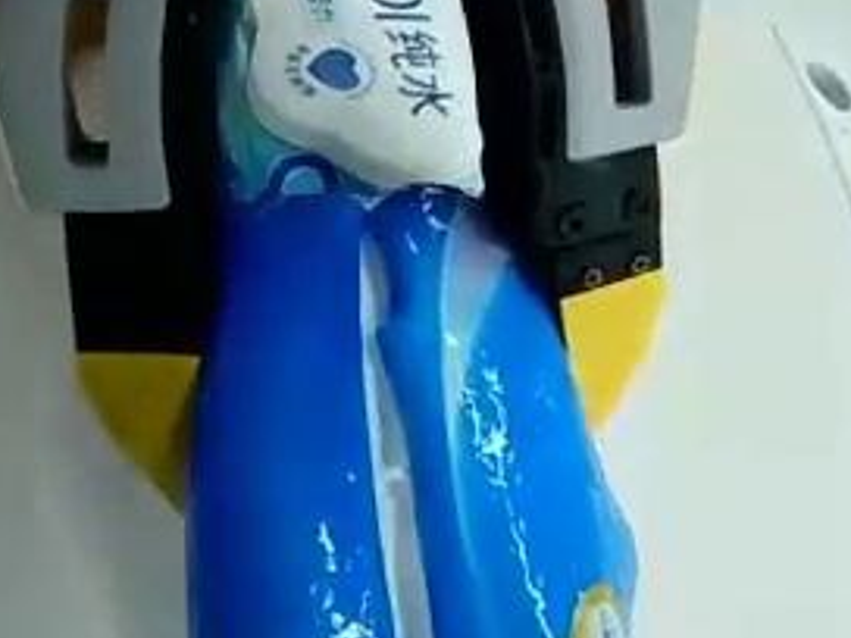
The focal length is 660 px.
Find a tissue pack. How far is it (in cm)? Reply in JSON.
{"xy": [408, 539], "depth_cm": 8.0}
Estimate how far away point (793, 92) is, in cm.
31.8
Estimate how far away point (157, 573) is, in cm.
17.6
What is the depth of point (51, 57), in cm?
6.9
